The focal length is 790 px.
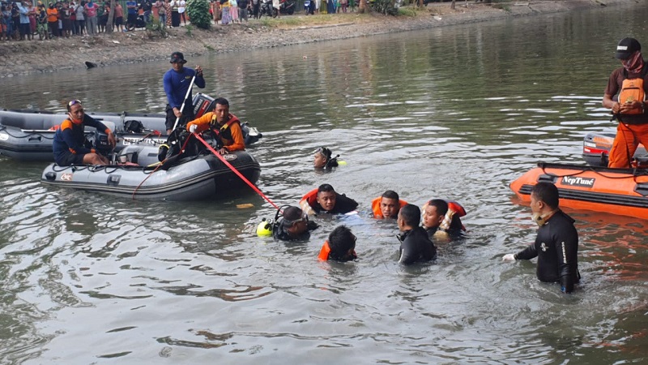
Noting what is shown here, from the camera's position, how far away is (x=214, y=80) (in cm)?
2700

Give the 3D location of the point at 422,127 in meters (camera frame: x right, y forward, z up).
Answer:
(1.93, 15.59, 1.07)

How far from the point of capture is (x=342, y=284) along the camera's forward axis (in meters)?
8.01

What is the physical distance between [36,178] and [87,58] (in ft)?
74.0

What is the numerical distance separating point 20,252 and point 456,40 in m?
29.3

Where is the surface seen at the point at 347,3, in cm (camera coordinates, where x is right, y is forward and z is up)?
(148, 4912, 1107)

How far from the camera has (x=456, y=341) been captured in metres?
6.52

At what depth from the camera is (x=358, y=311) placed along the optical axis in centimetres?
729

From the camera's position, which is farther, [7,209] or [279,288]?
[7,209]

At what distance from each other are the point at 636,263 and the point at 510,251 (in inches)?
49.7

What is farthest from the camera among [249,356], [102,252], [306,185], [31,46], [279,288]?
[31,46]

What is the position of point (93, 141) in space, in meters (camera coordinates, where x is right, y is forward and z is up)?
(-4.15, 14.28, 0.74)

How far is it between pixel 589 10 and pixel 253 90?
117 feet

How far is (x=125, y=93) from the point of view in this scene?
24828 millimetres

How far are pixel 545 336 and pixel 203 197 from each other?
655 cm

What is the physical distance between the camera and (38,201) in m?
12.6

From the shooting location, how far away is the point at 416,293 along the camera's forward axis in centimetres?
760

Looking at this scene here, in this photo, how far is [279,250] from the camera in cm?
921

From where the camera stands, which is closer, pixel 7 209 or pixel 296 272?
pixel 296 272

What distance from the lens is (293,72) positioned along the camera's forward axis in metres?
28.1

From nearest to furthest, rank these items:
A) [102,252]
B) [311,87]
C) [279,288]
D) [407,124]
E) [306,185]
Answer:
[279,288]
[102,252]
[306,185]
[407,124]
[311,87]

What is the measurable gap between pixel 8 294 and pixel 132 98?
15.5 meters

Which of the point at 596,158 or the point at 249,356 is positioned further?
the point at 596,158
